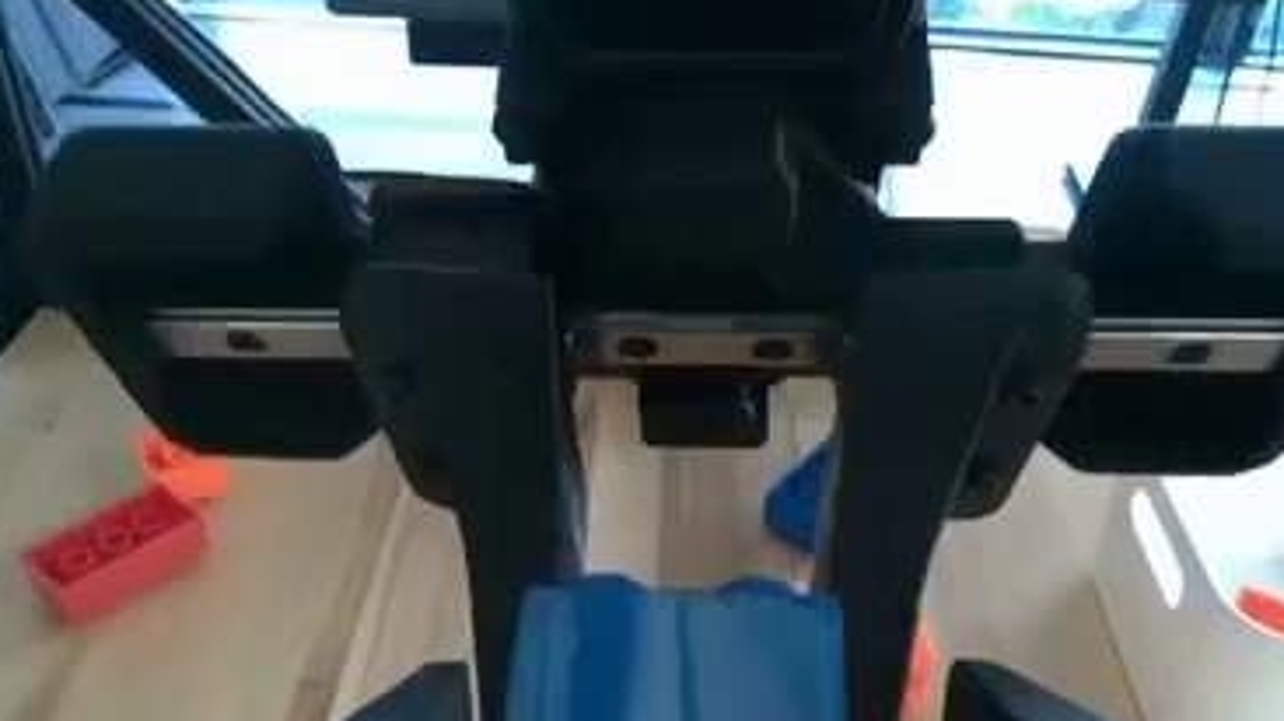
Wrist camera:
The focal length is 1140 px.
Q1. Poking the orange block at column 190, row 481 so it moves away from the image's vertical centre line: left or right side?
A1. right

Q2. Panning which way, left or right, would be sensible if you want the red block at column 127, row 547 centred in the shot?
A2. left

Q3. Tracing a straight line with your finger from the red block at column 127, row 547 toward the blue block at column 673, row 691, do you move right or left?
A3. right

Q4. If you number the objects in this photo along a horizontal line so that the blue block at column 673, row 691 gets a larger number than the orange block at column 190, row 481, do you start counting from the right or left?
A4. left

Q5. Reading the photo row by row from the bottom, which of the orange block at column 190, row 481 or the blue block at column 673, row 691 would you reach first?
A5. the blue block

